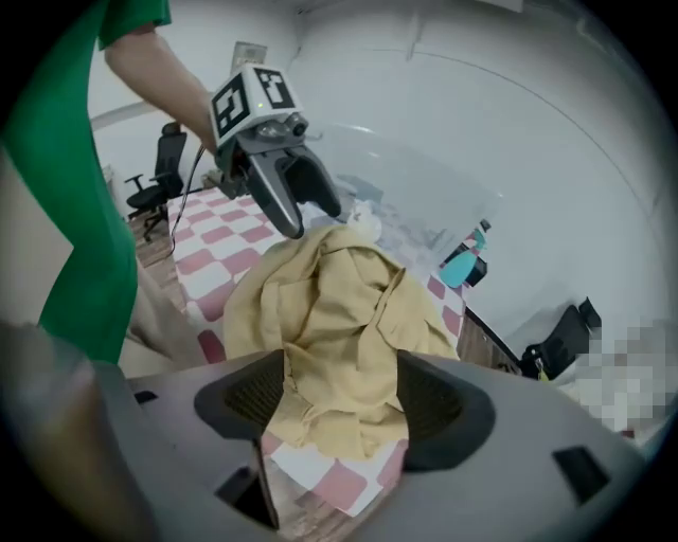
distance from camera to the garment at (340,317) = 0.16 metres
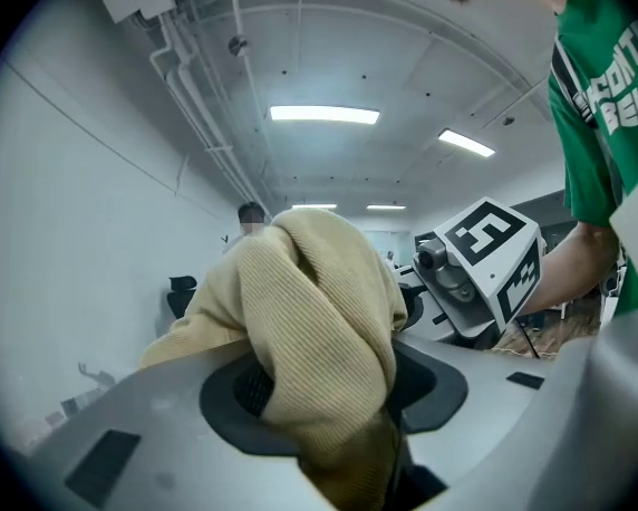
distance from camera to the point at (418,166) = 3.68 metres
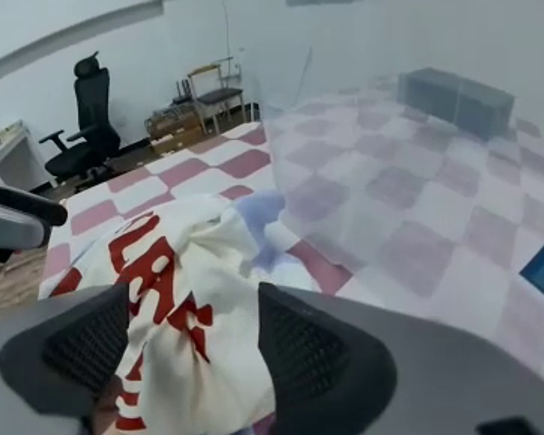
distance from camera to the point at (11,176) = 1.31 metres
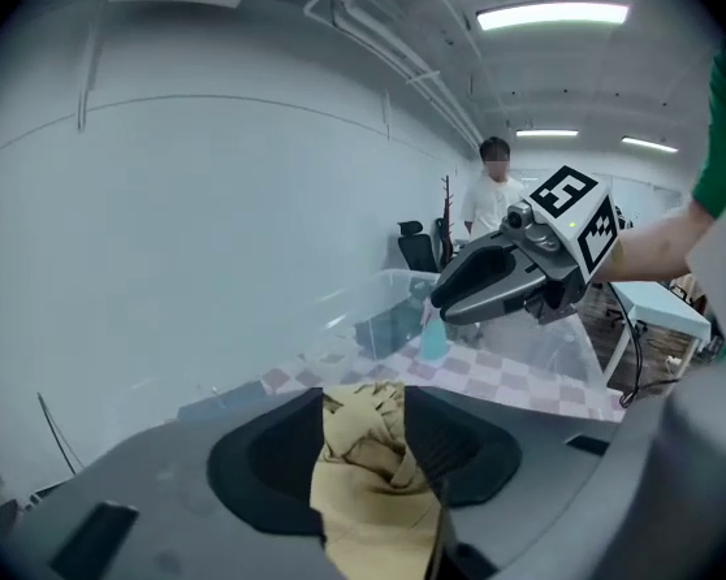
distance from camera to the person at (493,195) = 1.19 metres
